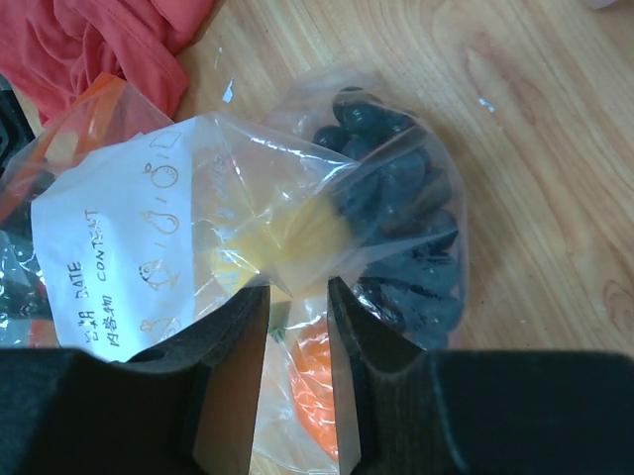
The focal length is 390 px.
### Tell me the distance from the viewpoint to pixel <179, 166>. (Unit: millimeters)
Close to 134 mm.

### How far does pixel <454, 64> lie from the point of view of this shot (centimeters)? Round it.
Roughly 19 cm from the viewpoint.

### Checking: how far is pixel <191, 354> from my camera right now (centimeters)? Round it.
Estimated at 7 cm.

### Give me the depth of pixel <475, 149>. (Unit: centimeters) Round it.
It's roughly 19 cm from the lens.

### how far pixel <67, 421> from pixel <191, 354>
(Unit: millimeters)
~43 mm

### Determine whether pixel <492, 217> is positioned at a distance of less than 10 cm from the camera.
no

